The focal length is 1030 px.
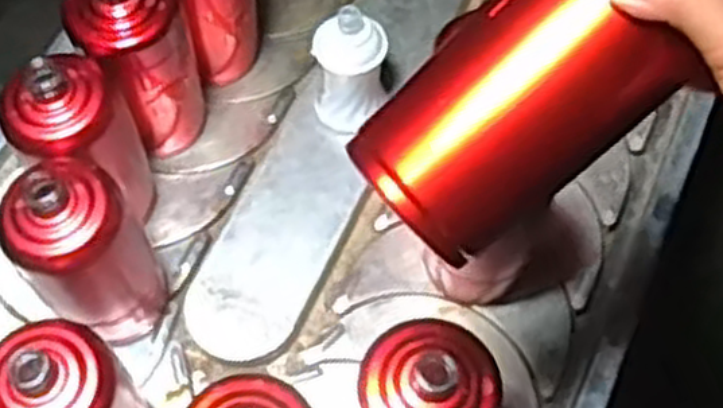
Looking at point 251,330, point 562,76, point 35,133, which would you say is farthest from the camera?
point 251,330

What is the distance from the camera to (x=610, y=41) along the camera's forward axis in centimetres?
41.6

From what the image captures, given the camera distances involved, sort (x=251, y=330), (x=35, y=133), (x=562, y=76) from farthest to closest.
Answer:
(x=251, y=330) → (x=35, y=133) → (x=562, y=76)

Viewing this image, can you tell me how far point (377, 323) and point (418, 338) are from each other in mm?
186

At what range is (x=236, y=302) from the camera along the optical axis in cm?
79.2

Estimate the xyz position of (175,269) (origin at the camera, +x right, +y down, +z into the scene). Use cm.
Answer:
(-14.9, 5.3, 82.8)

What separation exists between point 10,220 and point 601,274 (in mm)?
444

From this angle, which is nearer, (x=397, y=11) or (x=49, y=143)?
(x=49, y=143)

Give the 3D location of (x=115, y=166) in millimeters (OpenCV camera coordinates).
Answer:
(-184, -28, 769)

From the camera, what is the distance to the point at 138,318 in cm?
76.5

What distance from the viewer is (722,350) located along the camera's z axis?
1433 millimetres

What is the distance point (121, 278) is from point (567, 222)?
34.4 centimetres

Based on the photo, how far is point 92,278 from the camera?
73.2 centimetres

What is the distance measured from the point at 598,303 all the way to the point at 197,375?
309 mm

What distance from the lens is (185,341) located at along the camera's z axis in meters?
0.78

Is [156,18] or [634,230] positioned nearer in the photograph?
[156,18]

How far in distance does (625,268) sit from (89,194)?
41.1 cm

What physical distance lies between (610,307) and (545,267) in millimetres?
106

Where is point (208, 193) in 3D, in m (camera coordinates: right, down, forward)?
(-0.126, -0.009, 0.848)

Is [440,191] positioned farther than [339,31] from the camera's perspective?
No

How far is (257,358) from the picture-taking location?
0.78 metres

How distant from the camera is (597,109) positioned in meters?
0.43

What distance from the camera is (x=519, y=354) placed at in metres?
0.79
